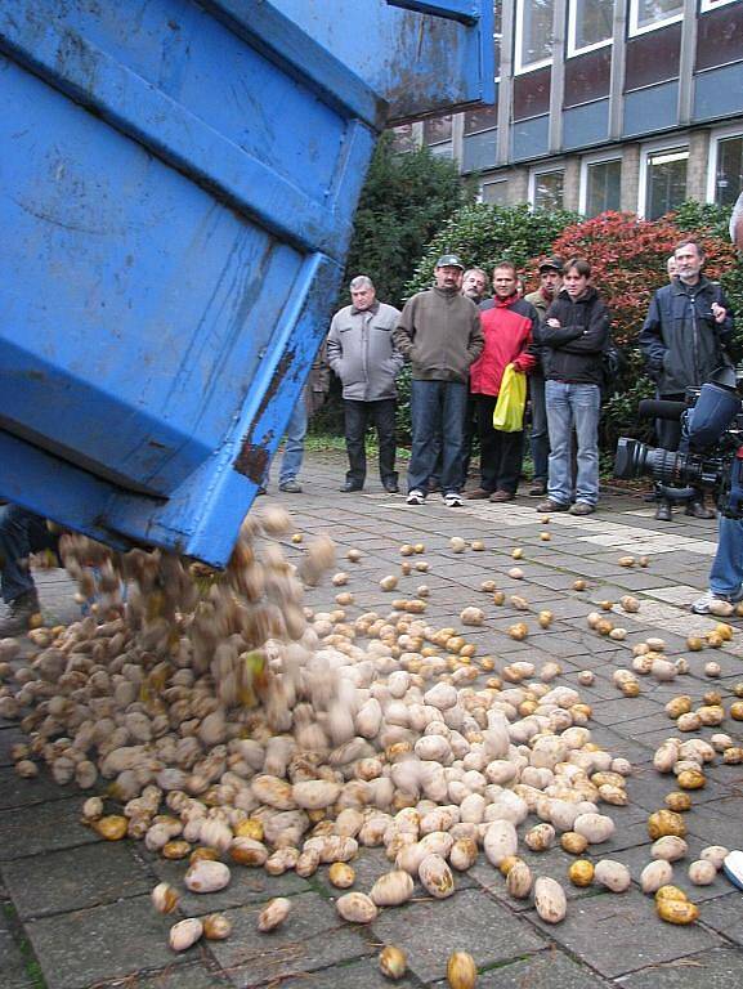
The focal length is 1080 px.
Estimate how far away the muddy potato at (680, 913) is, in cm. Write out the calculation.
Opposite edges: (656, 911), (699, 913)
Physical span ≈ 10.0 cm
Apparent span = √((699 - 656)² + (913 - 911)²) = 43 px
Depth = focal length × physical span / apparent span = 1080 × 10.0 / 43 = 251.2 cm
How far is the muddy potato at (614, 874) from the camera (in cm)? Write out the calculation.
Opposite edges: (593, 877), (631, 877)
Physical span ≈ 9.2 cm
Apparent span = 631 - 593 = 38 px
Depth = focal length × physical span / apparent span = 1080 × 9.2 / 38 = 261.5 cm
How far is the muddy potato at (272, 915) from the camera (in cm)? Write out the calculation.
Opposite edges: (287, 898), (260, 931)
Physical span ≈ 9.8 cm
Apparent span = √((287 - 260)² + (931 - 898)²) = 43 px
Depth = focal length × physical span / apparent span = 1080 × 9.8 / 43 = 246.1 cm
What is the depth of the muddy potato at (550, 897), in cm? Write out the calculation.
Opposite edges: (551, 877), (551, 924)
Physical span ≈ 10.9 cm
Apparent span = 924 - 877 = 47 px
Depth = focal length × physical span / apparent span = 1080 × 10.9 / 47 = 250.5 cm
